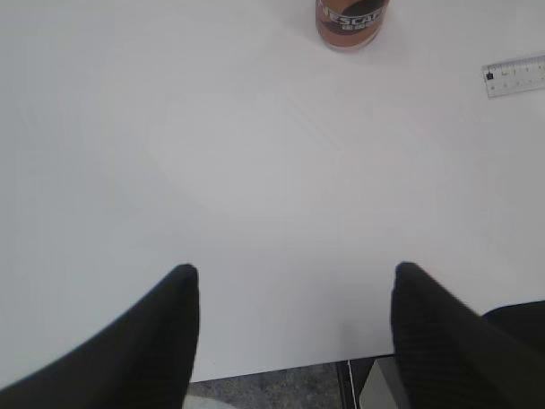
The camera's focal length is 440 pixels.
Q: how far till the fingertips are even with the ruler
Tell me briefly.
A: Around 287 mm forward.
Q: Left or right of the gripper: the ruler? Tell me briefly.
A: Going by the photo, right.
Q: Identify whether the end effector should move up or down in the wrist image to point at the ruler. Tell me briefly.
A: Should be up.
